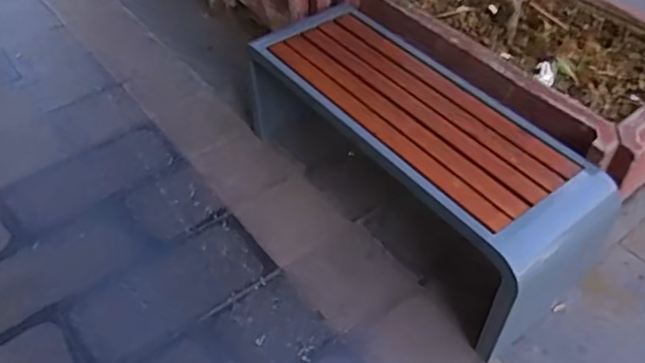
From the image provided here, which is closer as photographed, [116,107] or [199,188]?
[199,188]

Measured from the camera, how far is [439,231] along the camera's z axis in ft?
5.977

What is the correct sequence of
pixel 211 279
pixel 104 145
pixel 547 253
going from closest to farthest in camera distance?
pixel 547 253 → pixel 211 279 → pixel 104 145

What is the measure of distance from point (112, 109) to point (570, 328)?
1.804 meters

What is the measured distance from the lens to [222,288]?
1.748 m

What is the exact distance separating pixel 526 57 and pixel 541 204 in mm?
601

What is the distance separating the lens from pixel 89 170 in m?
2.110

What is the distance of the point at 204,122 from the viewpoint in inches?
87.06

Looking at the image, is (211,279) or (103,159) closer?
(211,279)

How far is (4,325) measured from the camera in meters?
1.714

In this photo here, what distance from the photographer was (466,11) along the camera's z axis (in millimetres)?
1916

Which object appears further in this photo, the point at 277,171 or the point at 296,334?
the point at 277,171

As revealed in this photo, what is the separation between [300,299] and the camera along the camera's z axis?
5.664 ft

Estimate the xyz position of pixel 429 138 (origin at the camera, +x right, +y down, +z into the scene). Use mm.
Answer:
(293, -118, 1565)

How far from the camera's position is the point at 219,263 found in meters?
1.806

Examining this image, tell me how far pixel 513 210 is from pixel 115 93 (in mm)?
1646

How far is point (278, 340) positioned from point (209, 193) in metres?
0.623

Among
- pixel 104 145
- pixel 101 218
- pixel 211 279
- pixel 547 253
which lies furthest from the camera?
pixel 104 145

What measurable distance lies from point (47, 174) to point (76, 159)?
10.9 cm

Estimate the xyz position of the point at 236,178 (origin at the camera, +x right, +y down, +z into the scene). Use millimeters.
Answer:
(-304, -10, 2054)

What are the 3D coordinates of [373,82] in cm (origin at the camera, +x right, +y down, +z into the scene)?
(15.4, -29.7, 172.0)

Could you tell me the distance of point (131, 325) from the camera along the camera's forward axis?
171.6cm

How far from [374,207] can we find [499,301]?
65.8 cm
